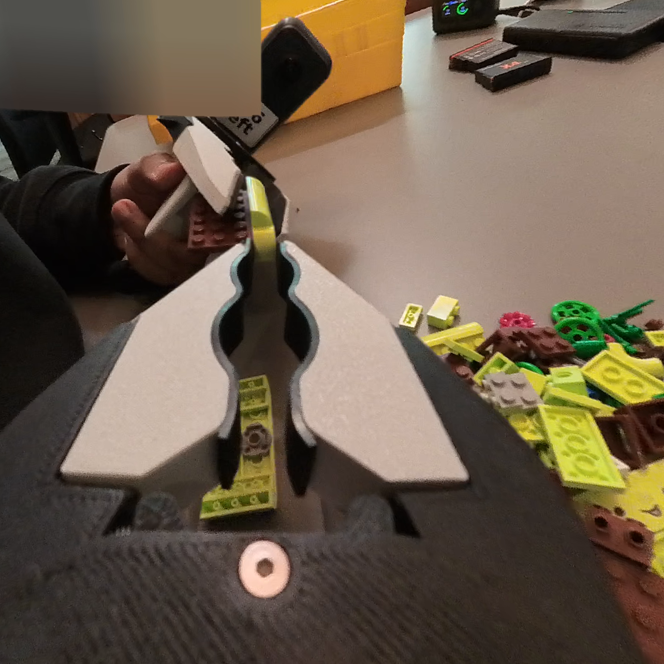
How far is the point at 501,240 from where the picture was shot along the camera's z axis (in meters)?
0.266

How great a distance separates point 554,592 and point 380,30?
47.9 centimetres

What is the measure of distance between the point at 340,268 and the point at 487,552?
0.223 meters

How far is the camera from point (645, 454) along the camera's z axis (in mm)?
162

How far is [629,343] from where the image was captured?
201 millimetres

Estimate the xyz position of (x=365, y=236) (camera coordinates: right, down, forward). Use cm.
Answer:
(2.1, -6.9, 29.1)

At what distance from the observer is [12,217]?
283mm

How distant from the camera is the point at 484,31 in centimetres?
52.1

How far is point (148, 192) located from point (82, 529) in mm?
216

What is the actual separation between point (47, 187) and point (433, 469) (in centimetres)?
34.3

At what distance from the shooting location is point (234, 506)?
176 mm

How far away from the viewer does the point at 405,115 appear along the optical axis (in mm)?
405

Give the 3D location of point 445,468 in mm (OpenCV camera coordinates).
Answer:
(17, 20, 72)

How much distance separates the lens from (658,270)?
9.18 inches

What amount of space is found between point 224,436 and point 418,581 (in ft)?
0.111

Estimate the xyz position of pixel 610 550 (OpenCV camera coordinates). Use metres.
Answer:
(0.080, 0.062, 0.148)

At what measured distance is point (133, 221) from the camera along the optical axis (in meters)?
0.220

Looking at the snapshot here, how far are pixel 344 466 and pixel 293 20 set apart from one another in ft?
0.860
